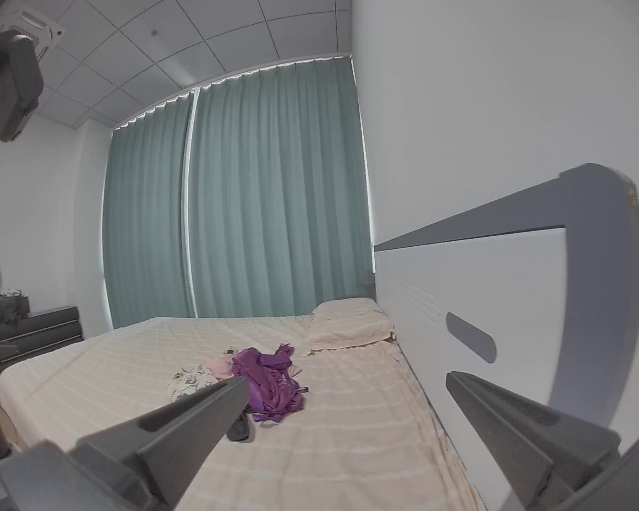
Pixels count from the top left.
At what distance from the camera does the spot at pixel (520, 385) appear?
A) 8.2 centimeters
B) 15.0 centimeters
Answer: B
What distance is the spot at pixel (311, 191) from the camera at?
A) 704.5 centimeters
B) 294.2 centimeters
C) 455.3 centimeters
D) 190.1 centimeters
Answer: D
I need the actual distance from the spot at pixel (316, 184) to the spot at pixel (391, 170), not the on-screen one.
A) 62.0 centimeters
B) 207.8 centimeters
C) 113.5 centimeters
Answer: C
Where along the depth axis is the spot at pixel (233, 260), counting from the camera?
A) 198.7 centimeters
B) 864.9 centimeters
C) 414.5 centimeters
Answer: A
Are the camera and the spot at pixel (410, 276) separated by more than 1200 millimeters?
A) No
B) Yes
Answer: A
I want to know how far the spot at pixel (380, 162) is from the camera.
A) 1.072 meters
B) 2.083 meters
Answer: A
